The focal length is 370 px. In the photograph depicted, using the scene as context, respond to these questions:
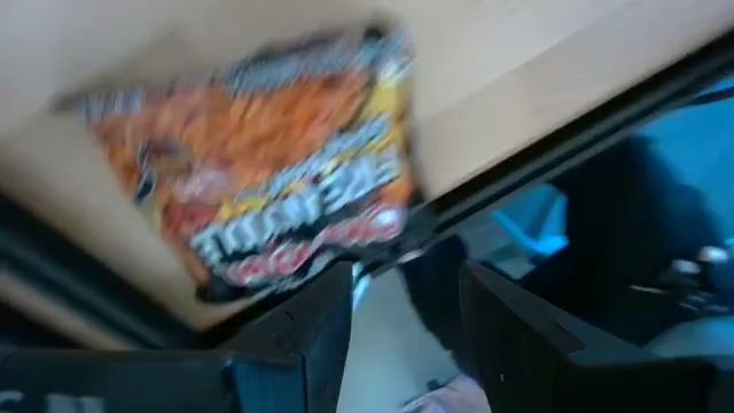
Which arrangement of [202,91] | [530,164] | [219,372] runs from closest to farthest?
1. [219,372]
2. [202,91]
3. [530,164]

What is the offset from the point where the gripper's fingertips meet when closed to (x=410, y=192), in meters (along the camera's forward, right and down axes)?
(0.076, 0.010, -0.028)

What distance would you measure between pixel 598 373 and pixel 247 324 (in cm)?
23.1

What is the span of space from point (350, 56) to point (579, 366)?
0.120 m

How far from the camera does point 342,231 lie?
185 millimetres

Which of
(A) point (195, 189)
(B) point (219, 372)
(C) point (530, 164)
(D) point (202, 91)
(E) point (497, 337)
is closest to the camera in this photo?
(B) point (219, 372)

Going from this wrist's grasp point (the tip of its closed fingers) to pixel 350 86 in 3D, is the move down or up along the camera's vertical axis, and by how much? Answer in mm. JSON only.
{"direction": "up", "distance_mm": 66}

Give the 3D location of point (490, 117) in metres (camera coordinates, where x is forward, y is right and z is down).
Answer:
(0.204, 0.066, -0.051)

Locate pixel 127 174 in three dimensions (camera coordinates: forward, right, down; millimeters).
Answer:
(151, -99, -15)

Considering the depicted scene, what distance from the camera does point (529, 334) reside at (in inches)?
2.64

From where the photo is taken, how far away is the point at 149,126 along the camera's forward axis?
13.9 cm

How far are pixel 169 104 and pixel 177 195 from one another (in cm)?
3.9

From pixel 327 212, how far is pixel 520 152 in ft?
0.411

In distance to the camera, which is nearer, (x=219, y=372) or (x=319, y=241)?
(x=219, y=372)

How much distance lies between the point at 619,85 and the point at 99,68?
0.860 ft

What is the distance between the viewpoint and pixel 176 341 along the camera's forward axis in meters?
0.219

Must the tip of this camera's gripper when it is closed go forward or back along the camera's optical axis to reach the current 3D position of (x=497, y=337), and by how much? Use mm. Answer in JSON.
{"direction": "back", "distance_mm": 30}

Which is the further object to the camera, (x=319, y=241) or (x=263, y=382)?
(x=319, y=241)

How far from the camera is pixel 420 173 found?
21.3cm

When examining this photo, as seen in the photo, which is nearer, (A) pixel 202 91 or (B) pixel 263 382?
(B) pixel 263 382

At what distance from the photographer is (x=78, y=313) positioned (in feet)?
0.624

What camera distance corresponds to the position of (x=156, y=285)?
8.43 inches

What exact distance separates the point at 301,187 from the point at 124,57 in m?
0.089

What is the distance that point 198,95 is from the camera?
0.134 meters

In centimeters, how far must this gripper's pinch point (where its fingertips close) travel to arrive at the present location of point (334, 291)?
3.2

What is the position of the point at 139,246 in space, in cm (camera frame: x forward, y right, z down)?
(19.8, -12.4, 1.9)

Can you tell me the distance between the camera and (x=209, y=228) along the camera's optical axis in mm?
166
